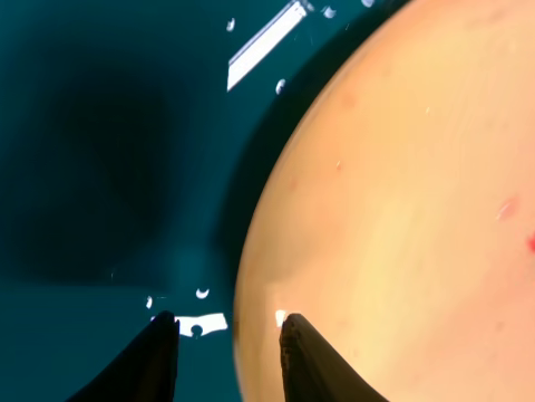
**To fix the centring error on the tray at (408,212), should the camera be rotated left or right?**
right

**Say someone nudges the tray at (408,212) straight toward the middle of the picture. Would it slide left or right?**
left

